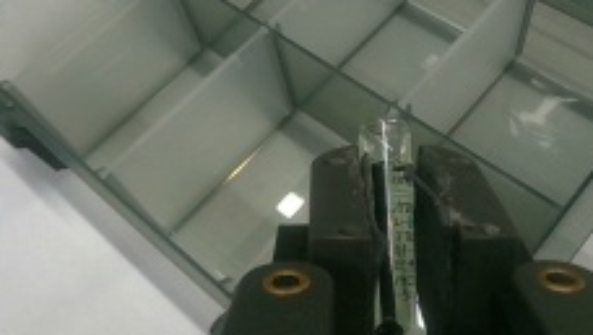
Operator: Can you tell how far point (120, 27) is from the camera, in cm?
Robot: Somewhere near 18.9 centimetres.
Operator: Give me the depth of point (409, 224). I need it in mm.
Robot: Maybe 101 millimetres.
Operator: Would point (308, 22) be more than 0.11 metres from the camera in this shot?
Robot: yes
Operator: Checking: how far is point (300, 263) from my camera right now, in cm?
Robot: 7.9 centimetres from the camera.
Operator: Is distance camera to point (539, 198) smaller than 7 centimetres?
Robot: no
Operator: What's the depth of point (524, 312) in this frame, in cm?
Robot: Close to 6.8 centimetres.
